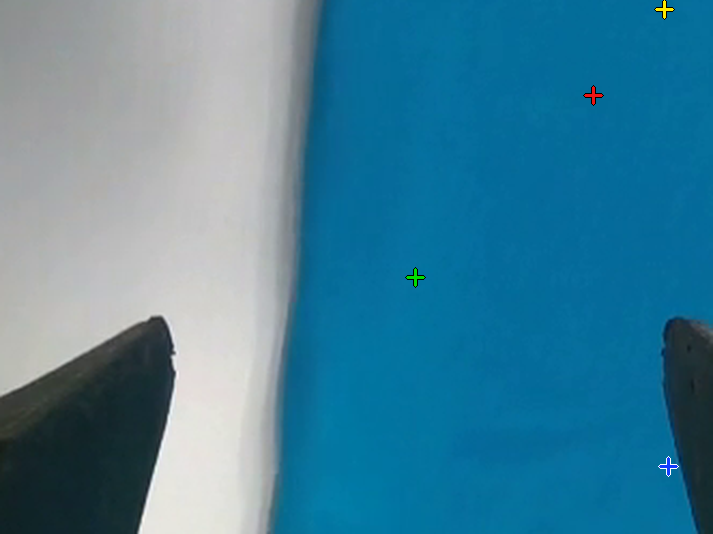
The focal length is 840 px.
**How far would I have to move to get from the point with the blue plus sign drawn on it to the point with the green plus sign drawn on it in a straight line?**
Roughly 5.7in.

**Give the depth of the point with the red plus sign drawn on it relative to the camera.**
Close to 12.5in.

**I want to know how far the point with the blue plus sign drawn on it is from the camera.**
The point with the blue plus sign drawn on it sits about 13.7in away.

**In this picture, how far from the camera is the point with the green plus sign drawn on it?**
The point with the green plus sign drawn on it sits about 11.8in away.

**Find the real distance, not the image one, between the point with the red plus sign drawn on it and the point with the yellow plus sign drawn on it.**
Roughly 1.9in in a straight line.

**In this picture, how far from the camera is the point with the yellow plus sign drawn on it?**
I'd estimate 12.8in.

